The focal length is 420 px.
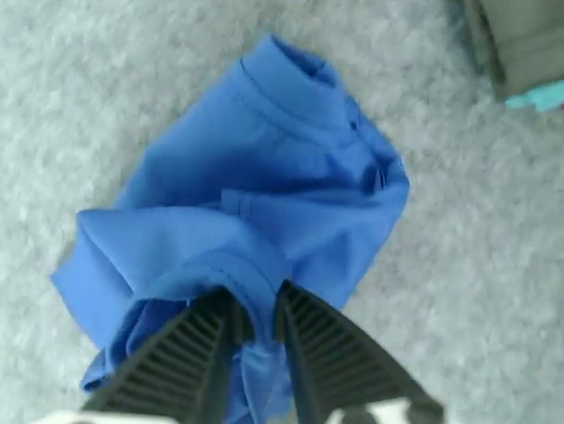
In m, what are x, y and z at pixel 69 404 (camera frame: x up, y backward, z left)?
(-0.107, -0.235, 0.118)

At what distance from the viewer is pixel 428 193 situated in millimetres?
217

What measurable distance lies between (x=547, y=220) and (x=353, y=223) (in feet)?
0.358

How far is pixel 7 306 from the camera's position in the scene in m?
0.235

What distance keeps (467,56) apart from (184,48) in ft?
0.472

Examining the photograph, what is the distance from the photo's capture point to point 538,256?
216 millimetres

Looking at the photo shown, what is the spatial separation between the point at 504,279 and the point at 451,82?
10.4 cm

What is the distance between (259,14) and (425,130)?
10.3 cm

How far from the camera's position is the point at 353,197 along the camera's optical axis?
0.184 meters

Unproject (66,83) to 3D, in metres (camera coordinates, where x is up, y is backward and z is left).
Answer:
(0.068, -0.226, 0.114)

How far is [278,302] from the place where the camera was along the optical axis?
124 millimetres

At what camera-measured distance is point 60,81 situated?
0.226m

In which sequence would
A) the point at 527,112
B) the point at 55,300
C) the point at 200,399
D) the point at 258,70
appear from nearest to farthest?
the point at 200,399
the point at 258,70
the point at 527,112
the point at 55,300

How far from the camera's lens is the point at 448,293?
0.220 metres

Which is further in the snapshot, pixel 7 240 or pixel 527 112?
pixel 7 240

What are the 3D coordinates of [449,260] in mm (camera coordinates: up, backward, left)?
(-25, -219, -86)

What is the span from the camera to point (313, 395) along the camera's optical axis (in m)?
0.085

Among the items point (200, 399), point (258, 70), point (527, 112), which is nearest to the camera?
point (200, 399)

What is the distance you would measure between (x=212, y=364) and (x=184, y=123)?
4.92 inches

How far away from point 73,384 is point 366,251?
178 millimetres

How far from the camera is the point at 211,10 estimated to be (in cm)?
21.9

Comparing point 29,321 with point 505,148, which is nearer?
point 505,148

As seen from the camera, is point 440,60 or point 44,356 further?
point 44,356
